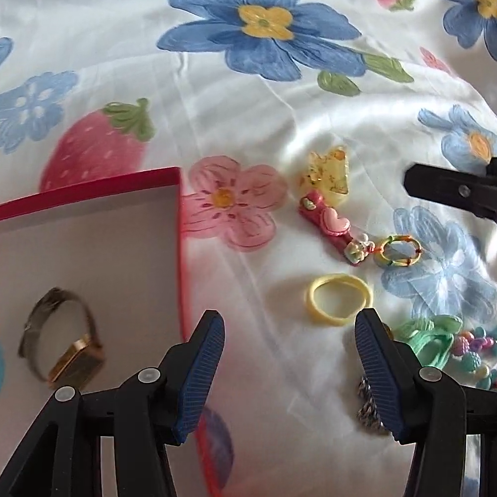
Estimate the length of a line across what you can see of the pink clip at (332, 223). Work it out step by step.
True span ≈ 5.8 cm
Edges: (304, 196), (365, 256)
Span in the image = √((365 − 304)² + (256 − 196)²) = 86 px
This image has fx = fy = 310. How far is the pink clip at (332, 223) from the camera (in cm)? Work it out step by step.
Distance from the camera = focal length × true span ÷ span in the image = 310 × 5.8 ÷ 86 = 20.9 cm
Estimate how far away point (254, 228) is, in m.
0.20
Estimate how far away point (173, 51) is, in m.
0.28
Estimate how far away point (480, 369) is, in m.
0.16
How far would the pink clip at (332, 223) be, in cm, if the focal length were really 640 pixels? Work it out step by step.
Distance from the camera = focal length × true span ÷ span in the image = 640 × 5.8 ÷ 86 = 43.2 cm
